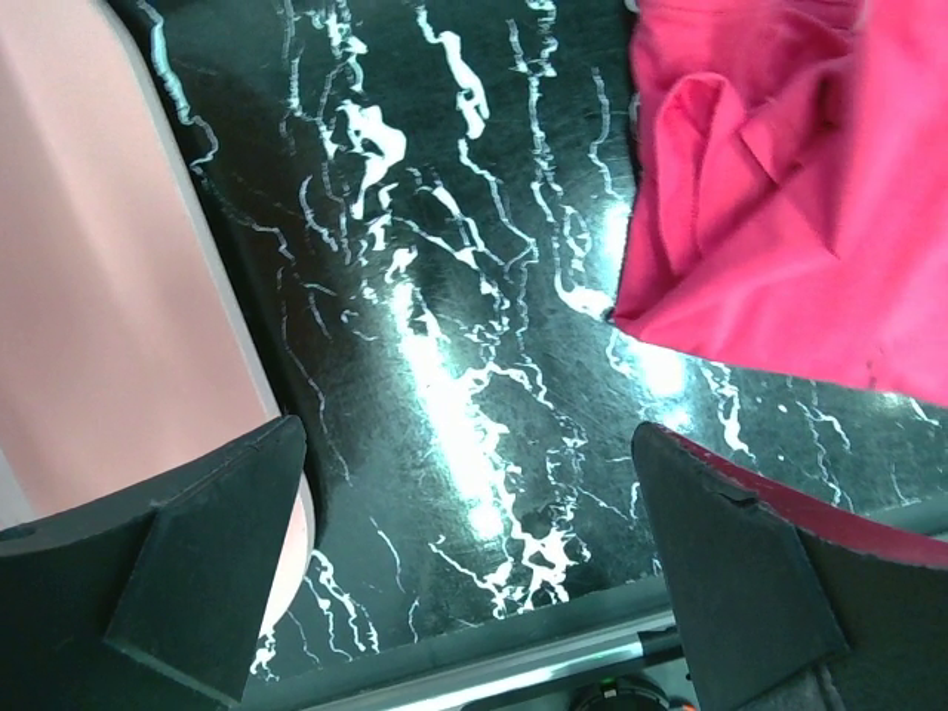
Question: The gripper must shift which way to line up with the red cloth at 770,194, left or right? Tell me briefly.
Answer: Right!

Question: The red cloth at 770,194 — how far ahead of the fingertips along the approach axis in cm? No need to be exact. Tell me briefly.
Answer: 16 cm in the pointing direction.

